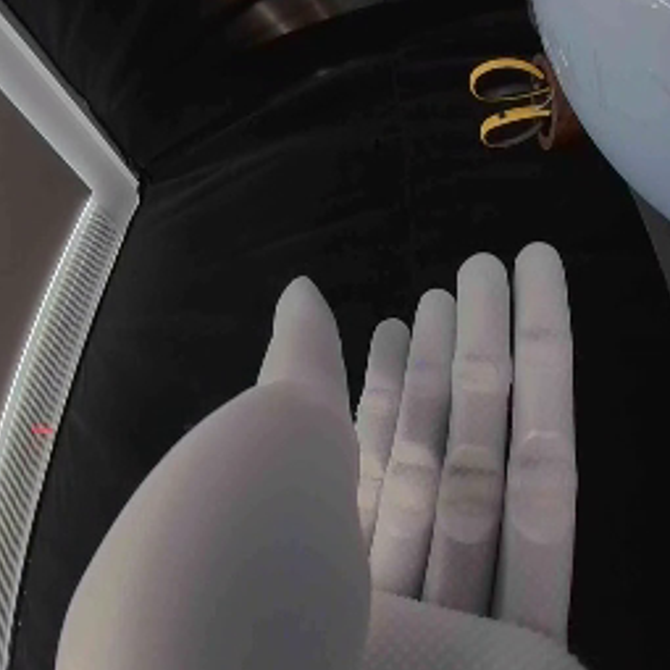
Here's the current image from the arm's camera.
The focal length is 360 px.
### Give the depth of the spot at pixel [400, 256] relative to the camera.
approx. 0.866 metres

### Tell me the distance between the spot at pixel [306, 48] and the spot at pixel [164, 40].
approx. 0.537 metres

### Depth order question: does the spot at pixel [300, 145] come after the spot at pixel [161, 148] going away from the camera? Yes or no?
no

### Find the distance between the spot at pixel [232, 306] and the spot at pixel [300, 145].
approx. 0.536 metres

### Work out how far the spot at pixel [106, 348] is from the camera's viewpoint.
approx. 1.183 metres

